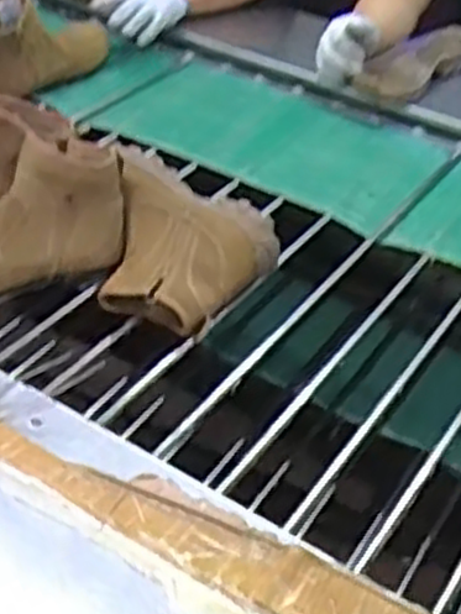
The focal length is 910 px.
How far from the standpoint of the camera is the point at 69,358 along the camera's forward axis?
0.99 m

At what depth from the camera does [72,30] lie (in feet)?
4.79

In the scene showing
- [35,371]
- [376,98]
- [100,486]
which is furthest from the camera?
[376,98]

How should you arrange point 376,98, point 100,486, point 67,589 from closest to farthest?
point 67,589 → point 100,486 → point 376,98

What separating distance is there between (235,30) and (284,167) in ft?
1.91

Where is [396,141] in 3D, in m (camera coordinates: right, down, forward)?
(0.243, -0.245, 1.366)

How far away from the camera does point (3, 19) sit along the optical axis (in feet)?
4.16

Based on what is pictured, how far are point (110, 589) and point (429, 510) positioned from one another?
2.049ft

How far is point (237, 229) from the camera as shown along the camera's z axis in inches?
41.22

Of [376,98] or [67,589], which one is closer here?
[67,589]

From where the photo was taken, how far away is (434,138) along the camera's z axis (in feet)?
4.54

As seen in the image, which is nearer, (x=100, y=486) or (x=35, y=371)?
(x=100, y=486)

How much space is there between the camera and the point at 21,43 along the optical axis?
126.9cm

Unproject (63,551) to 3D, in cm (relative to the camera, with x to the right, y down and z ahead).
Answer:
(-13.7, 20.0, 74.3)

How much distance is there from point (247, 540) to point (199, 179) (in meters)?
0.64

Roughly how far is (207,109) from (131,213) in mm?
410

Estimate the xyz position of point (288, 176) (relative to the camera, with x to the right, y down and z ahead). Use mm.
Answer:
(79, -181, 1267)

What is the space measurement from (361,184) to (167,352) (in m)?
0.45

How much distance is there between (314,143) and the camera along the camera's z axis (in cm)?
131.5

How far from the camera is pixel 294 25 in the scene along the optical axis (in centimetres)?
178.2

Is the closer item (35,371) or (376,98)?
(35,371)

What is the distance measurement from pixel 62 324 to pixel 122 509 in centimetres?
31.5

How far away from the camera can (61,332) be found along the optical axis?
1.04 m
